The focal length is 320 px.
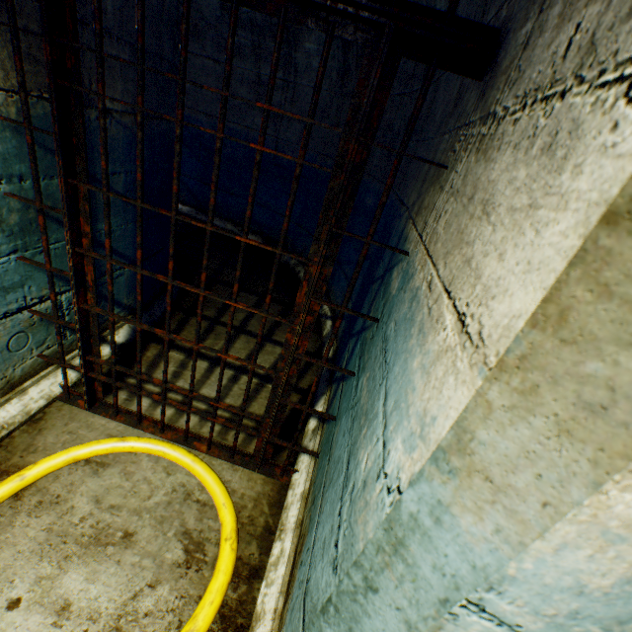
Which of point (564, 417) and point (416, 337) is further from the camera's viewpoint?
point (416, 337)

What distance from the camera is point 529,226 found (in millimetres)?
415

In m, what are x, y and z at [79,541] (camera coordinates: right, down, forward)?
(-1.05, 1.00, 1.41)

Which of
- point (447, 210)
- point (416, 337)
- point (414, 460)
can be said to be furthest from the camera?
point (447, 210)

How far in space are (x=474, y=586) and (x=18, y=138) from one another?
208 centimetres

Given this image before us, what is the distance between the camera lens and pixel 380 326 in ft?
4.07

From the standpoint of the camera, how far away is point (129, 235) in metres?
2.22

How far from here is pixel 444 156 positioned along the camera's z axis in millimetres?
1130

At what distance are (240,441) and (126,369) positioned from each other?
82cm

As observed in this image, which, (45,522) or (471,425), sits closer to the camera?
(471,425)

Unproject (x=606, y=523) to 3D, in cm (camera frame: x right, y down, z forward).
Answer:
(32, 23, 35)

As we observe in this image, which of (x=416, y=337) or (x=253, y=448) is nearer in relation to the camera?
(x=416, y=337)

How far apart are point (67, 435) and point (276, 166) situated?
414 cm

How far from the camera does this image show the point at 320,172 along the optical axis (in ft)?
13.5

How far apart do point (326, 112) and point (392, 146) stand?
168 centimetres

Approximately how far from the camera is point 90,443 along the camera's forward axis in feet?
5.62

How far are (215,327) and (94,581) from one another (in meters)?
1.96

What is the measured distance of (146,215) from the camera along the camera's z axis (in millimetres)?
2342

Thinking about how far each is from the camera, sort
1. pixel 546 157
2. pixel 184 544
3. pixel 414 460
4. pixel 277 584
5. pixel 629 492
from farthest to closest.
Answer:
pixel 184 544 → pixel 277 584 → pixel 414 460 → pixel 546 157 → pixel 629 492

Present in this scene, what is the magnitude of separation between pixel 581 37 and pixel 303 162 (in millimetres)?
777

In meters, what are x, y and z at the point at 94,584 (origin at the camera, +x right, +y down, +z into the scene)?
(-0.92, 1.11, 1.30)

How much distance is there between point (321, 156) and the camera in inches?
160

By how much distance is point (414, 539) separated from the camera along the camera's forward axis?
50cm
